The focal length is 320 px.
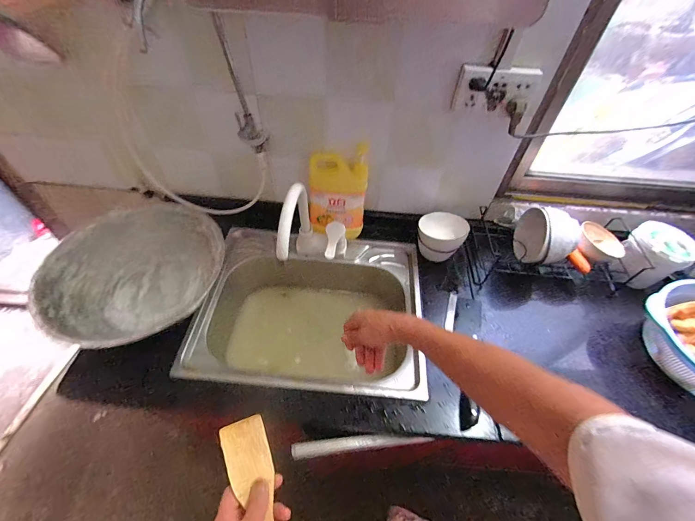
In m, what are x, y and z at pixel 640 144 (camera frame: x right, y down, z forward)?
(0.857, -0.339, 0.924)

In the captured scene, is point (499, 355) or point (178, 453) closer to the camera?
point (499, 355)

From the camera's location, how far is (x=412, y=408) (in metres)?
0.619

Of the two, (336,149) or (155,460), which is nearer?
(336,149)

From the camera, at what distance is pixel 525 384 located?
0.332 metres

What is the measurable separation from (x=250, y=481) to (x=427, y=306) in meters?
0.515

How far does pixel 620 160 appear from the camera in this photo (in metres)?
1.015

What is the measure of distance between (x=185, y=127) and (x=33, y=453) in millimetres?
1326

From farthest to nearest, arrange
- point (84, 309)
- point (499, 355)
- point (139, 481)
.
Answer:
1. point (139, 481)
2. point (84, 309)
3. point (499, 355)

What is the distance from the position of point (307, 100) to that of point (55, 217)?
3.127 feet

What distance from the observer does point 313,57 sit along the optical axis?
24.84 inches

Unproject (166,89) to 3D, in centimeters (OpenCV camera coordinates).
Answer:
(-39.0, -36.8, 67.8)

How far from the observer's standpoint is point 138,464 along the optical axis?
3.487ft

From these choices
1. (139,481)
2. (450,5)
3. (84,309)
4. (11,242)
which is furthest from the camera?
(11,242)

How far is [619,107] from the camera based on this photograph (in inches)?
38.35

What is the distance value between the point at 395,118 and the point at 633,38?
7.530ft

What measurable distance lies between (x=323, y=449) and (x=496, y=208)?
0.700 m

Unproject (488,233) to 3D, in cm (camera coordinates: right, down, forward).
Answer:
(36.3, -6.9, 81.5)

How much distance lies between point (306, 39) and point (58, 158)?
739 millimetres

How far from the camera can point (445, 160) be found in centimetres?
72.8

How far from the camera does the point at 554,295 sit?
82.0 centimetres

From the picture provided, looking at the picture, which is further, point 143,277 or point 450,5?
point 143,277

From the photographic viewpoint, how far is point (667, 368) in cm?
65.7
